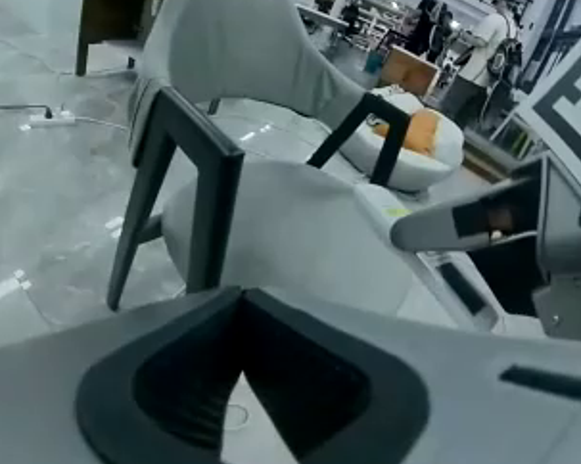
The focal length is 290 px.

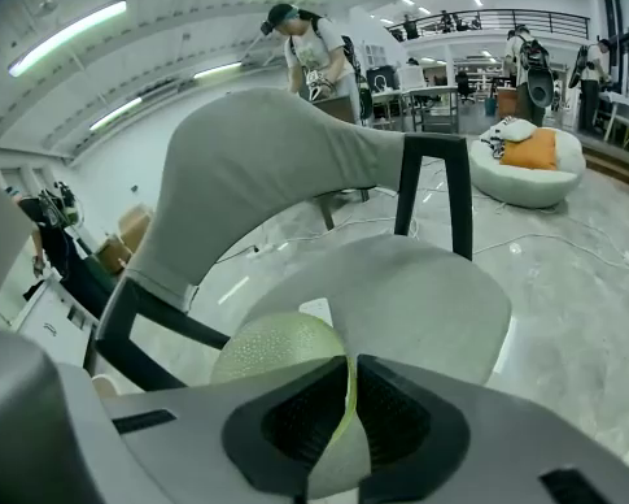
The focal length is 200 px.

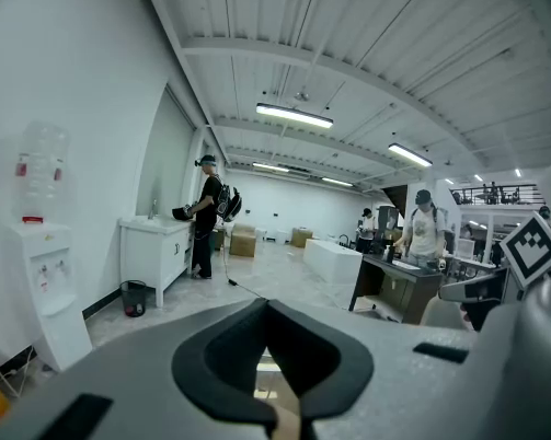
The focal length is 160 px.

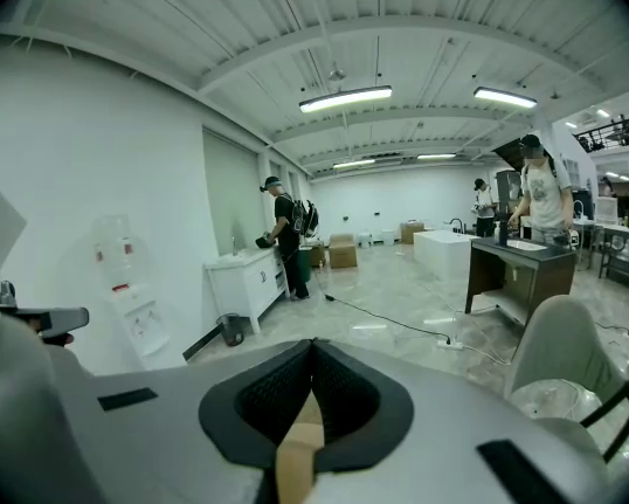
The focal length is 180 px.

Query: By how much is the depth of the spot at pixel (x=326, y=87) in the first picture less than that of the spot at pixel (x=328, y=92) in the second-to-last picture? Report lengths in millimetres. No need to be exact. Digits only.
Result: 1453
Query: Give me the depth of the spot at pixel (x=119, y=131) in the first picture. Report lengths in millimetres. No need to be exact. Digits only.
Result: 1110
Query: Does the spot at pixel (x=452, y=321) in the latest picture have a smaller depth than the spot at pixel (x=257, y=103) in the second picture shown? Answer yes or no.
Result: No.
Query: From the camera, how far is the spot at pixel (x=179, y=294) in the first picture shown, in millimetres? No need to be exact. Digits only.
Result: 780
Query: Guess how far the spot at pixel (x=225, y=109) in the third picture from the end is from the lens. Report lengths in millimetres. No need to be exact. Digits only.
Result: 341
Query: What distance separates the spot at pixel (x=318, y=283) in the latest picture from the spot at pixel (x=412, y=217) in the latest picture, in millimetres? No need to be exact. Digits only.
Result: 3809
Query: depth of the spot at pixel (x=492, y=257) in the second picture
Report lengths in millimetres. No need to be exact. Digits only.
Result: 695
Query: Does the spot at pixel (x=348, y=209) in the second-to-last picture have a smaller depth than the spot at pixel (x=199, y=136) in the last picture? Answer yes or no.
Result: No.
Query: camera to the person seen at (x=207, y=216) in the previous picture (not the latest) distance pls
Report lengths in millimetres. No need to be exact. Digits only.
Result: 2100
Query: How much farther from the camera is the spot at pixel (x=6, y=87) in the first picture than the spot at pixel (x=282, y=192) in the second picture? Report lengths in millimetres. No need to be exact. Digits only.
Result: 496
